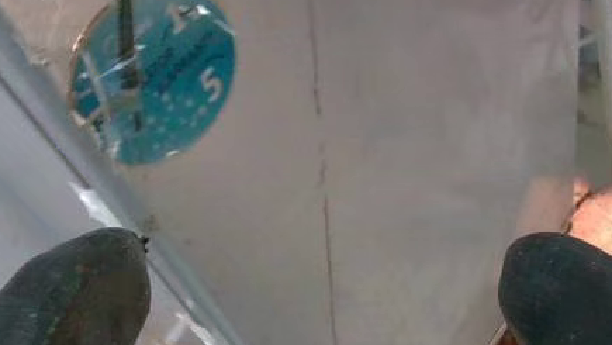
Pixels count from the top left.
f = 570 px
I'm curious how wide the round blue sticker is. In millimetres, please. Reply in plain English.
72mm, roughly.
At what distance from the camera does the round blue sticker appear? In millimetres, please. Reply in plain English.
223mm, roughly.
